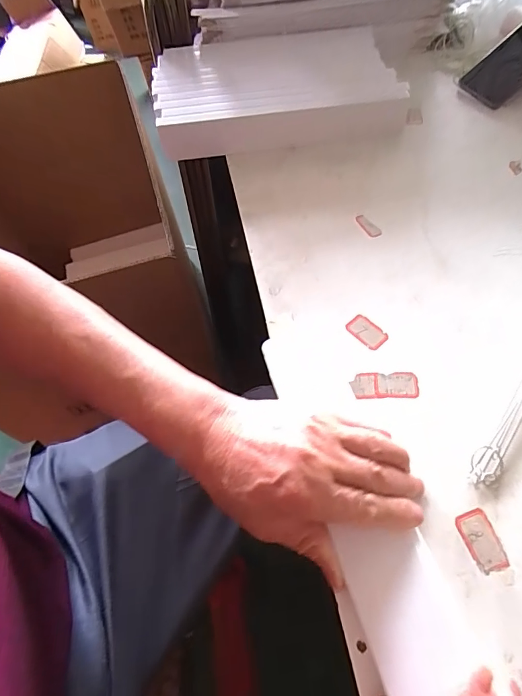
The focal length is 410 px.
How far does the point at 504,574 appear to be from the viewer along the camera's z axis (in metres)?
0.276

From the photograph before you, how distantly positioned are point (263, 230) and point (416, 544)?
0.329 metres

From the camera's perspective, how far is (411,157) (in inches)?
18.61

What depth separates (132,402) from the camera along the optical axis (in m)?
0.301

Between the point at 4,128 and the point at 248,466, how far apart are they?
3.892 feet

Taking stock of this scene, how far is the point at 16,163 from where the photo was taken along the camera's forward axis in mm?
1103

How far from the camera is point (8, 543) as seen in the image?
0.910 feet

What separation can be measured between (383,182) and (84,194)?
37.46 inches

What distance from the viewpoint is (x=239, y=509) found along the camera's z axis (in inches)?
11.07

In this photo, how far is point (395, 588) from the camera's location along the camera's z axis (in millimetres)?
271

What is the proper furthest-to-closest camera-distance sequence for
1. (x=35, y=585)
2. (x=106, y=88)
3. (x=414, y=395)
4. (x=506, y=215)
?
(x=106, y=88) > (x=506, y=215) > (x=414, y=395) > (x=35, y=585)

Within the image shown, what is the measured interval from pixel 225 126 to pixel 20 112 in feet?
2.643

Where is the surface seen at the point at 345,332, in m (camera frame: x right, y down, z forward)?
(0.079, -0.016, 0.378)

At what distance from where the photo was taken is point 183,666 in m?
0.459

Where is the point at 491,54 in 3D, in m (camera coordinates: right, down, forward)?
(0.312, -0.398, 0.506)

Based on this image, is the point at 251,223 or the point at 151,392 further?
the point at 251,223

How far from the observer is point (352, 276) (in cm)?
40.7

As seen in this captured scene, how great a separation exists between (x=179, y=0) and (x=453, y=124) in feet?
1.451

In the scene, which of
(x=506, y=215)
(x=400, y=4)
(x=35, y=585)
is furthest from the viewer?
(x=400, y=4)

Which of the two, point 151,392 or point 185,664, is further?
point 185,664

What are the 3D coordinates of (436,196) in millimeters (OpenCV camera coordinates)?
(201, -174, 447)

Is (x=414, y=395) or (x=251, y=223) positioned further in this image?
(x=251, y=223)

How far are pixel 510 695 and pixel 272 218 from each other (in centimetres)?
42.4
